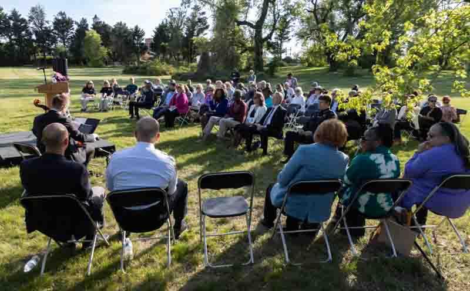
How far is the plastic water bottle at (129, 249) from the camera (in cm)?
340.0
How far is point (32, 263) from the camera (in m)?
3.238
